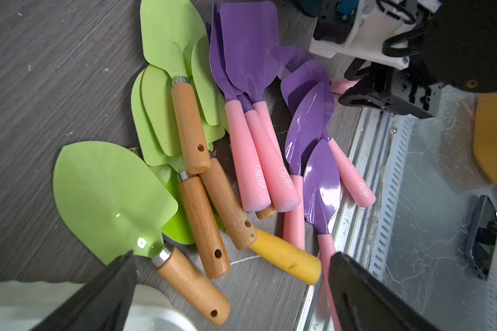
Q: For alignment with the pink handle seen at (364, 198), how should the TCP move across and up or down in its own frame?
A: right: 18.0 centimeters, down: 9.3 centimeters
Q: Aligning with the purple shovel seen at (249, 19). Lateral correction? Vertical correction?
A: right: 2.3 centimeters, up: 10.1 centimeters
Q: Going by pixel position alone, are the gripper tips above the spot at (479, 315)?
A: yes
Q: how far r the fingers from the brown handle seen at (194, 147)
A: about 9.8 centimeters
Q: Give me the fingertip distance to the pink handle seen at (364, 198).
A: about 25.7 centimeters
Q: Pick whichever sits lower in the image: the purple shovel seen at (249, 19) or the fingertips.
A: the fingertips
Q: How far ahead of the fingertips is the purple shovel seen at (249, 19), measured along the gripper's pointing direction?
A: about 19.8 centimeters
